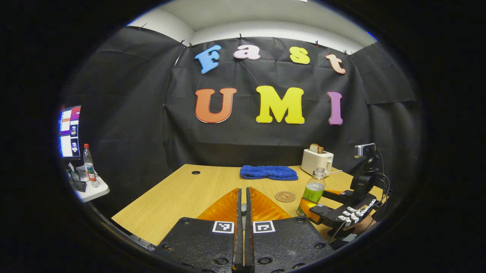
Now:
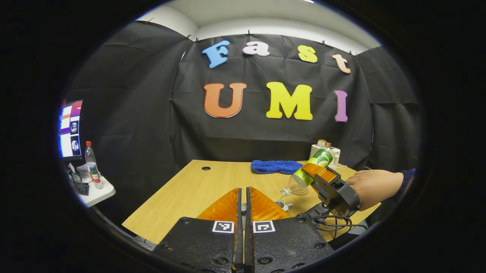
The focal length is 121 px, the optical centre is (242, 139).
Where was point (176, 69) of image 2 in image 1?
[169, 75]
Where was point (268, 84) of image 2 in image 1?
[258, 88]
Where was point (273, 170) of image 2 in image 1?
[261, 175]
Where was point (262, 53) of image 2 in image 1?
[252, 57]
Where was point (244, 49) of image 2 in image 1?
[235, 53]
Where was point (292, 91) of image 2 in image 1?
[282, 95]
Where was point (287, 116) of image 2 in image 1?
[278, 120]
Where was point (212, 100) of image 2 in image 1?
[202, 106]
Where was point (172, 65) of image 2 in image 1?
[166, 71]
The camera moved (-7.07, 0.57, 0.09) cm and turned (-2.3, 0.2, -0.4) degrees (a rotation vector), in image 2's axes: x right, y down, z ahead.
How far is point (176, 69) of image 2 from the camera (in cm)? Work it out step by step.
In image 1: (169, 75)
Lens distortion: too large to triangulate
Estimated depth ~ 75.6 cm
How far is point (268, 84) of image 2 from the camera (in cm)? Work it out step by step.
In image 1: (258, 88)
Lens distortion: too large to triangulate
Estimated depth ~ 76.8 cm
